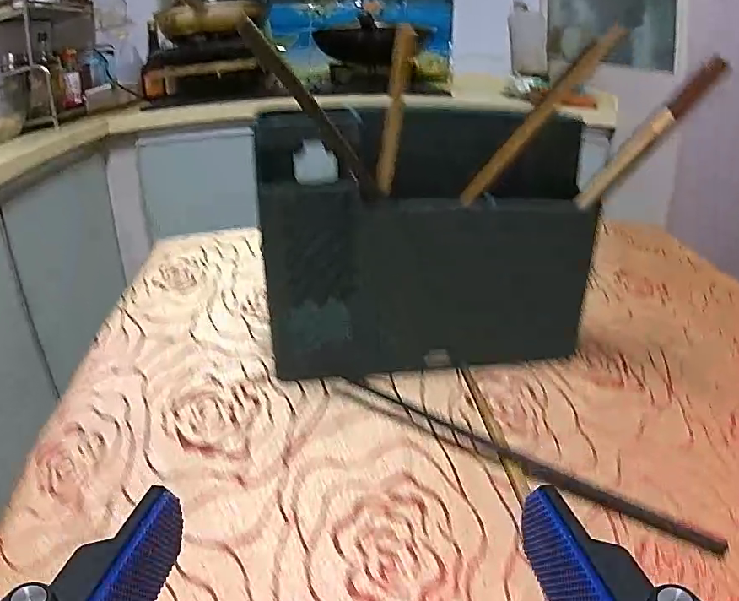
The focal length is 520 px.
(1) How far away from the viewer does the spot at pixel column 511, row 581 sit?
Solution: Roughly 19.5 centimetres.
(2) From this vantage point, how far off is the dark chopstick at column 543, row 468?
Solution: 25.3 centimetres or so.
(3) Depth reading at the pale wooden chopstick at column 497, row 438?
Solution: 28.0 centimetres from the camera.
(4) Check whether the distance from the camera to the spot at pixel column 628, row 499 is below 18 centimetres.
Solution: No
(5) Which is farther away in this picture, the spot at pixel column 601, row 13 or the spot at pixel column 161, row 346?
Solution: I'd go with the spot at pixel column 601, row 13.
